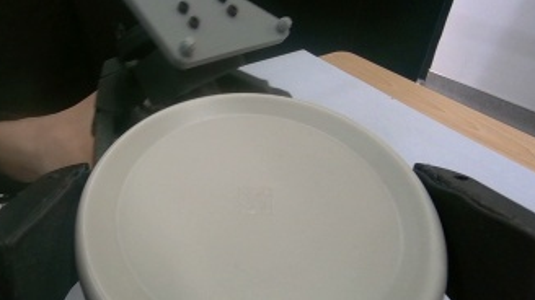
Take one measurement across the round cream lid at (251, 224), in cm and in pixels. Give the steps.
Physical span ≈ 7.3 cm
Edges: (77, 224), (439, 224)
Apparent span = 439 - 77 = 362 px
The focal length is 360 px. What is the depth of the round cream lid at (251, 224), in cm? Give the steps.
Depth = focal length · physical span / apparent span = 360 · 7.3 / 362 = 7.3 cm
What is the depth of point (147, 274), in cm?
6.4
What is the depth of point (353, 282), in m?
0.064
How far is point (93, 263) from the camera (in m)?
0.064
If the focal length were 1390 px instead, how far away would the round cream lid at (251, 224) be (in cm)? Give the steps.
Depth = focal length · physical span / apparent span = 1390 · 7.3 / 362 = 28.0 cm
